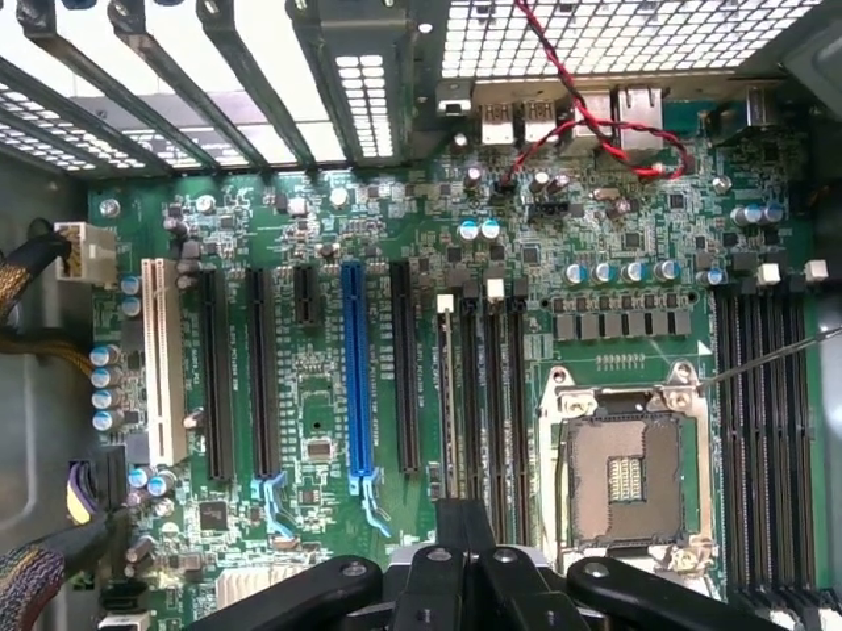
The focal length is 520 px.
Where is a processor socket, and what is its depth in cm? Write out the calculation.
Position in the image: (629, 481)
Opposite edges: (538, 466), (709, 460)
Span in the image = sqrt((709 - 538)^2 + (466 - 460)^2) = 171 px
Actual span: about 7.7 cm
Depth = focal length * actual span / span in the image = 520 * 7.7 / 171 = 23.4 cm
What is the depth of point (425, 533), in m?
0.228
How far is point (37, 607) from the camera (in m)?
0.152
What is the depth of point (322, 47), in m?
0.127
